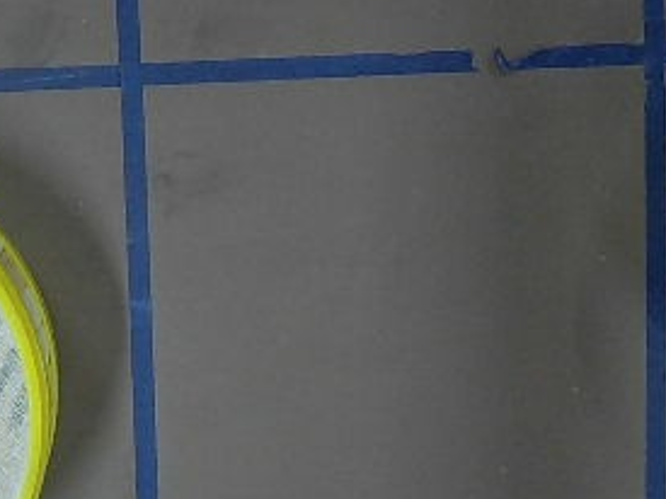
Find the real distance, not the image one, between point (x=190, y=105) and point (x=521, y=54). I need it in centimeters. Use a full sentence.
distance from point (x=190, y=105) to point (x=521, y=54) is roughly 15.1cm
Find the real distance, not the image one, between point (x=49, y=73) and point (x=146, y=151). I need it in centimeters. Use a full sentence.
distance from point (x=49, y=73) to point (x=146, y=151) is roughly 5.5cm
Find the real distance, not the image one, between point (x=652, y=39) and point (x=478, y=178). I need it in centimeters. Use a full sentence.
distance from point (x=652, y=39) to point (x=478, y=178) is roughly 10.1cm
For this image, determine the depth of point (x=49, y=73). I need it in centimeters. Use a full sentence.
The image puts point (x=49, y=73) at a depth of 48.0cm.
Please tell me the depth of point (x=492, y=100) as seen from the camera. I need it in centimeters. Use a full sentence.
Along the camera's viewing axis, point (x=492, y=100) is 51.3cm out.
Find the depth of point (x=190, y=105). I need it in centimeters. Use a full sentence.
The distance from the camera to point (x=190, y=105) comes out to 49.2cm.
